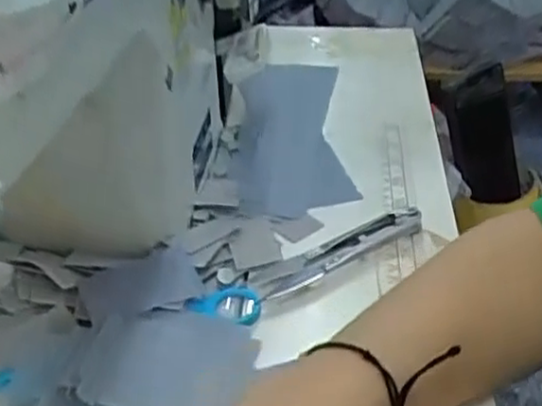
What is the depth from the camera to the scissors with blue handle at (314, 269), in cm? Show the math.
Edges: (188, 310), (419, 210)
Real size across the view ≈ 13.8 cm
Size in the image = √((419 − 188)² + (310 − 210)²) = 252 px
Focal length ≈ 720 px
Depth = focal length × real size ÷ size in the image = 720 × 13.8 ÷ 252 = 39.4 cm
